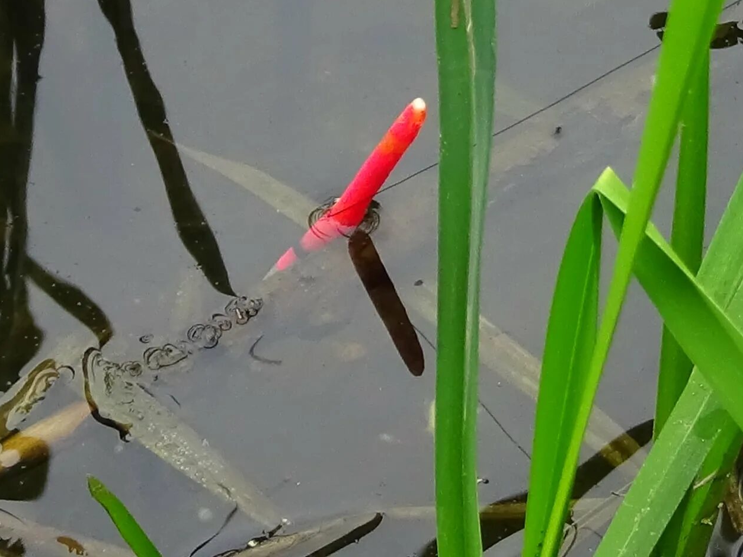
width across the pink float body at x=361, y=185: 0.012 meters
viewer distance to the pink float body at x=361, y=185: 0.719 meters
